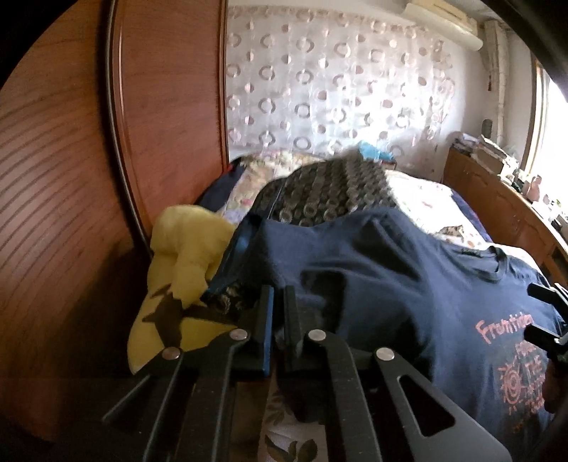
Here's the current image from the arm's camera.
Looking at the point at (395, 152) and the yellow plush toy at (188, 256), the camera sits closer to the yellow plush toy at (188, 256).
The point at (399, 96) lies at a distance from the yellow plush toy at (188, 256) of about 207.4 cm.
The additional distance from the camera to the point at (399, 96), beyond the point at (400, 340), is 128.6 cm.
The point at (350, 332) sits 12.3 cm from the camera.
